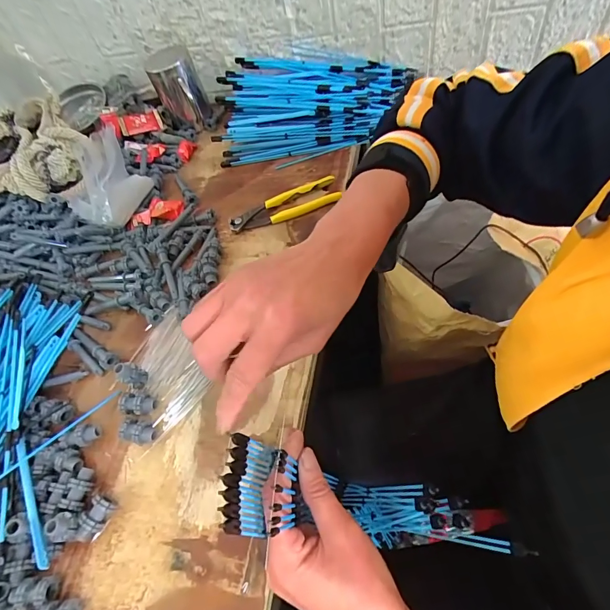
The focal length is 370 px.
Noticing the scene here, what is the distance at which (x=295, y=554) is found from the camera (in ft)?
0.776

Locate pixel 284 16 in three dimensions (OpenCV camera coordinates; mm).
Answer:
(-34, -492, 637)

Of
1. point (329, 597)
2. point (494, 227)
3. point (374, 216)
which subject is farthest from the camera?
point (494, 227)

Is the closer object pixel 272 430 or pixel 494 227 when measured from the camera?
pixel 272 430

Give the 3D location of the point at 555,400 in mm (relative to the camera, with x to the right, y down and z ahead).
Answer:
(171, 65, 255)

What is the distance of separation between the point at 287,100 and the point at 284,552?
23.93 inches

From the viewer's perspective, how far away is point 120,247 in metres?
0.556

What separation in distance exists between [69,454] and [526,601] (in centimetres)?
46.2

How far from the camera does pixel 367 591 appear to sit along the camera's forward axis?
0.763ft

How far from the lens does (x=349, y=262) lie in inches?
10.12

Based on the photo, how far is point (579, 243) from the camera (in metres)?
0.234

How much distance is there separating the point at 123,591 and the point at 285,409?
210mm

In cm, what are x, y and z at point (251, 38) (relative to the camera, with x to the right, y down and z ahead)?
(-9.4, -46.3, 65.0)

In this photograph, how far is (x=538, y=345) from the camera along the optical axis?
25.6 cm

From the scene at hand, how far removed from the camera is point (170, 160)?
0.662 metres

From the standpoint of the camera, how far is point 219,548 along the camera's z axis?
0.334 meters

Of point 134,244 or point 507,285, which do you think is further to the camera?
point 507,285

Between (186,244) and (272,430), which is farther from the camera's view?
(186,244)

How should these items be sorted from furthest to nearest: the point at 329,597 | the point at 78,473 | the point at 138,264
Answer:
the point at 138,264, the point at 78,473, the point at 329,597

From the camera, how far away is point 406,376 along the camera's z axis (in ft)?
2.142

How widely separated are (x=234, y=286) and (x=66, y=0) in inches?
29.82

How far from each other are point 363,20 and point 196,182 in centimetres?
37.4

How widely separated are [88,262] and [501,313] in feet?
3.526
